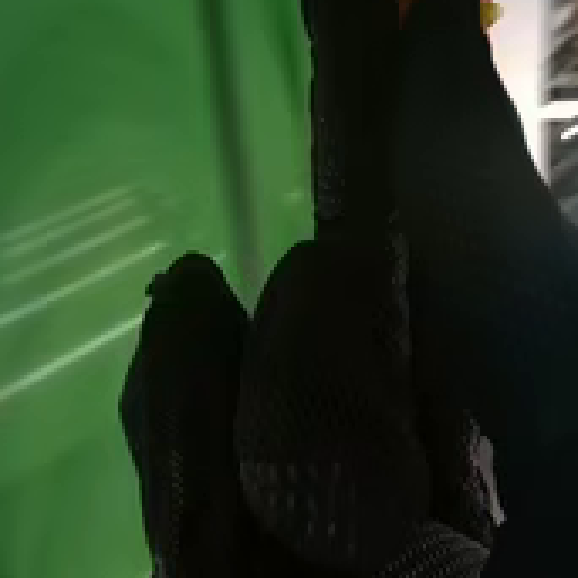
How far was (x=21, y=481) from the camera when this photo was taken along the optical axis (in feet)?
3.333

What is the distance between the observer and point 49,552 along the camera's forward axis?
1061 mm

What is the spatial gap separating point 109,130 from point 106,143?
0.022 meters

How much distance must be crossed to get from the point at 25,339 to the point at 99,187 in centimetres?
27.4

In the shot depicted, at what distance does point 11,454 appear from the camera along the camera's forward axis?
39.32 inches

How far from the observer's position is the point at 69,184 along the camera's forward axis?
39.91 inches

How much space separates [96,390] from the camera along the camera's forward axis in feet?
3.575

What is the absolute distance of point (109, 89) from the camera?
1.049 meters

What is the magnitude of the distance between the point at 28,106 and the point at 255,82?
0.612 metres

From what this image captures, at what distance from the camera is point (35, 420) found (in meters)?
1.019

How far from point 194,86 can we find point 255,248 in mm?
352

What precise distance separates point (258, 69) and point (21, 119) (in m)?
0.646

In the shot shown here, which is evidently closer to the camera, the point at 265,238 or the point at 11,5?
the point at 11,5

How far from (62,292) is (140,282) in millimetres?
189

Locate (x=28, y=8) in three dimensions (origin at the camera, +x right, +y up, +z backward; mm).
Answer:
(-605, 369, -945)

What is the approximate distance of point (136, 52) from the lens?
1.079 meters

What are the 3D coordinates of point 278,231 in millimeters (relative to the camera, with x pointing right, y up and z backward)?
(-33, 116, -1381)

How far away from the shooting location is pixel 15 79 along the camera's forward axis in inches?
37.08

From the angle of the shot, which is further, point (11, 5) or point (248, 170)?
point (248, 170)

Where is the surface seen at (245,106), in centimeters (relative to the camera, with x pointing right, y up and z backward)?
(-14.0, 33.4, -126.4)
